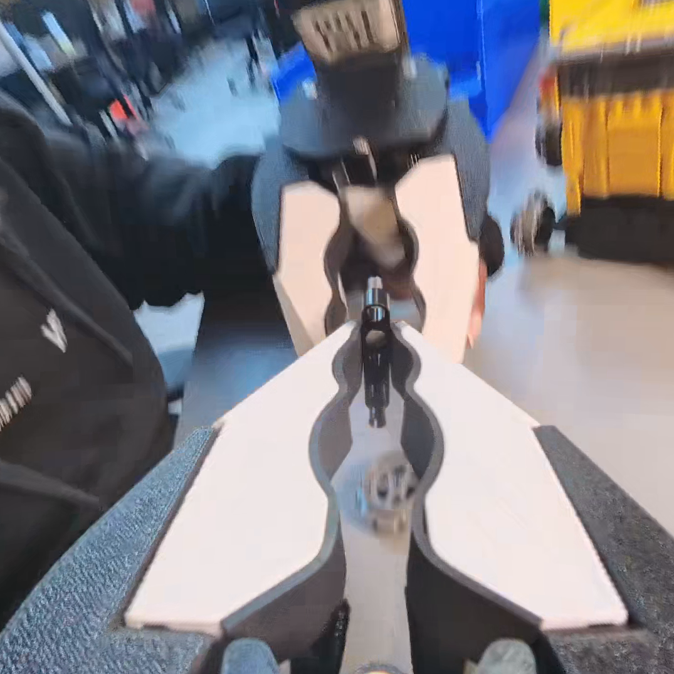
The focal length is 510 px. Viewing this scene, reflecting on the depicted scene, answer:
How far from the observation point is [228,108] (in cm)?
462.0

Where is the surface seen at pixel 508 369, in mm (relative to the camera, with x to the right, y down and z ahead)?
(91, 19, 254)

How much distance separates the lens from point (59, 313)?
12.09 inches

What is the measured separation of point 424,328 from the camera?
0.17m

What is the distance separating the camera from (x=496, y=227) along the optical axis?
0.22m

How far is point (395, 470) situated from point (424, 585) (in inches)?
6.55

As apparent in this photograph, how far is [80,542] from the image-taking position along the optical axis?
0.07m

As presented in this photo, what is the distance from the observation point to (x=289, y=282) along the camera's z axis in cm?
19.6

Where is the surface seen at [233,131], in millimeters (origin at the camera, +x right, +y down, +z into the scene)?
(-730, -1492, 4030)

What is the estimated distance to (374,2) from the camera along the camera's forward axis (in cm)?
20.2

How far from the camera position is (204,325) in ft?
1.38

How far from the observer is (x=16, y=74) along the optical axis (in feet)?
9.68

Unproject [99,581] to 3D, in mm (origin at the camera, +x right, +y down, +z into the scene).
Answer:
(-31, 33, 68)
